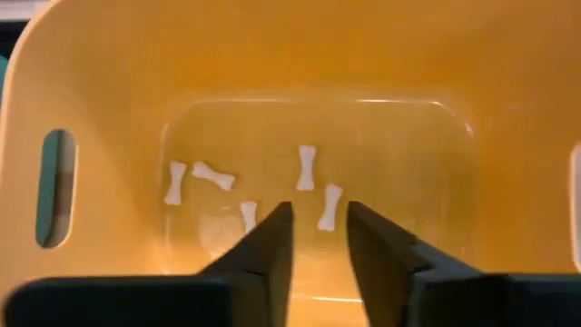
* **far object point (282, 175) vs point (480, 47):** point (282, 175)
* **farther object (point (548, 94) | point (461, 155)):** point (461, 155)
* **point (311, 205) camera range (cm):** 16.3
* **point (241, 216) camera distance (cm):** 16.8
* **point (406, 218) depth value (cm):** 15.5
